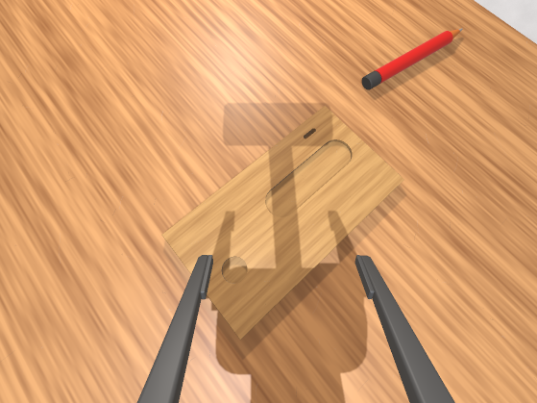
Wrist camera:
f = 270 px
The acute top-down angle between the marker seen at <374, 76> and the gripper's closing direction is 33 degrees.
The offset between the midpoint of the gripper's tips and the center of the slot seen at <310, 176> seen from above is 85 millimeters.
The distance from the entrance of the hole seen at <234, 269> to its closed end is 5 millimeters.
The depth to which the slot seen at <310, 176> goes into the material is 4 millimeters.
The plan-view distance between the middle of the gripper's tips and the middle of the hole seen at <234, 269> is 33 millimeters.
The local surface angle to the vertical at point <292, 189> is 90 degrees.
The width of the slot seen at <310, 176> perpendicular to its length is 29 millimeters.
